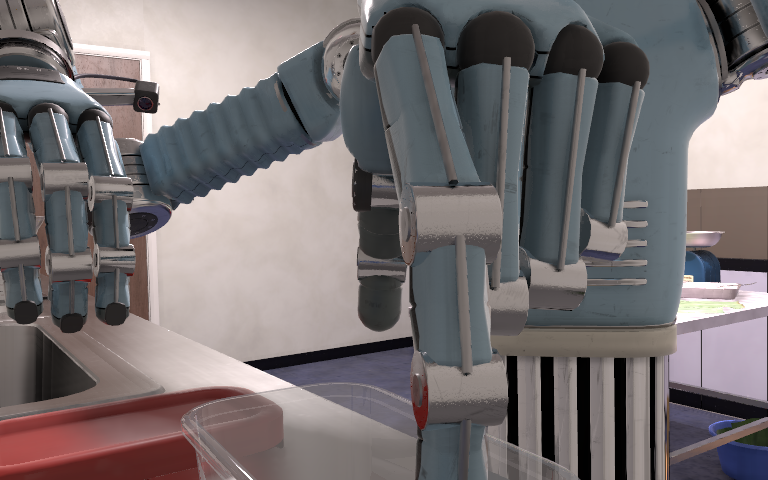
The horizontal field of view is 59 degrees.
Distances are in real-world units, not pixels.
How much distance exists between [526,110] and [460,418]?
9.2cm

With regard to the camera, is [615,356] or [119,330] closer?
[615,356]

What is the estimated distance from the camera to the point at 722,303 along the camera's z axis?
2.245 m

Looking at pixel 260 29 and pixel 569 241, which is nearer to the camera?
pixel 569 241

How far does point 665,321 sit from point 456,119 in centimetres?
56.2

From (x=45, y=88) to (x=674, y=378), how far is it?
372.8 cm

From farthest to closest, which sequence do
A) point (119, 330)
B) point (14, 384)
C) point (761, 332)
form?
1. point (761, 332)
2. point (14, 384)
3. point (119, 330)

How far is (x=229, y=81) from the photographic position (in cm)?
437.5

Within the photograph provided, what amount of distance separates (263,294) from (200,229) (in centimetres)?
61.5

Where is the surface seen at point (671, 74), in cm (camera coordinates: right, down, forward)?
(25.4, -14.6, 59.6)

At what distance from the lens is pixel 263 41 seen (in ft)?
14.770

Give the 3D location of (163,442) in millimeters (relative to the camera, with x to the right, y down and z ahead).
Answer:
(-112, 103, 342)

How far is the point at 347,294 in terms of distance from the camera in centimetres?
491.3

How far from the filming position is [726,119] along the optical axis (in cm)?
329.7

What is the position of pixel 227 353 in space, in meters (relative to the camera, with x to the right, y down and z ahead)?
(-1.022, 0.741, 4.407)

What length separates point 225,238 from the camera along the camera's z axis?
438.3 centimetres

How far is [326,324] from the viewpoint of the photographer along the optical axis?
4.820m

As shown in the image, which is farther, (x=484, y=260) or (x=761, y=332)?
(x=761, y=332)

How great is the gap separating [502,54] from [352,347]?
4853 mm

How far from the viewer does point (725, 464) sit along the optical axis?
260.3cm

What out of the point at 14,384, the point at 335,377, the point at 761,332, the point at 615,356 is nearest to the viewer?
the point at 615,356

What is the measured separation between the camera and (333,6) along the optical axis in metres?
4.796

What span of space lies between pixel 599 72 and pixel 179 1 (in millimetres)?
4455
